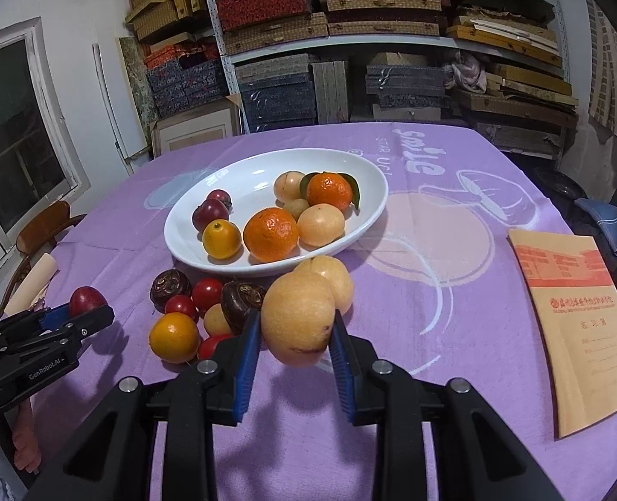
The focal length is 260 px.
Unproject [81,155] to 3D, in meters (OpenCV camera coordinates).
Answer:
(-1.212, -0.523, 0.940)

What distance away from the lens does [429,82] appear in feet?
3.26

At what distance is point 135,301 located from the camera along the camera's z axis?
0.23m

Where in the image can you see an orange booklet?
(574, 313)

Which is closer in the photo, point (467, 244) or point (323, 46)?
point (467, 244)

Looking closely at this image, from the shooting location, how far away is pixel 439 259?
8.77 inches

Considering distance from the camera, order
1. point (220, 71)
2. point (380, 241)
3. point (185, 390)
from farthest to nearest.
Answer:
point (220, 71)
point (380, 241)
point (185, 390)

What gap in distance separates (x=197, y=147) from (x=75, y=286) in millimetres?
549

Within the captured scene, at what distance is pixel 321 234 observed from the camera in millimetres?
229

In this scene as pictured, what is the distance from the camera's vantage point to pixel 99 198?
1.10 meters

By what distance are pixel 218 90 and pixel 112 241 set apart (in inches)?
50.87

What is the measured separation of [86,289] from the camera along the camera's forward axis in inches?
6.38

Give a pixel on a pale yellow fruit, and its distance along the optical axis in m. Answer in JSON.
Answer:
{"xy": [297, 318], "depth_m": 0.101}

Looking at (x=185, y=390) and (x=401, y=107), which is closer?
(x=185, y=390)

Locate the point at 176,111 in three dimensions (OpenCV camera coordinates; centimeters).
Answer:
(-83.9, -90.0, 135.8)

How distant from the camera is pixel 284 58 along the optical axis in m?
1.07

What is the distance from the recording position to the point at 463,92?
93.8 centimetres

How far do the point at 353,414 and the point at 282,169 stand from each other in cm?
36.2

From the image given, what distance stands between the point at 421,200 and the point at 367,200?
7.7 cm
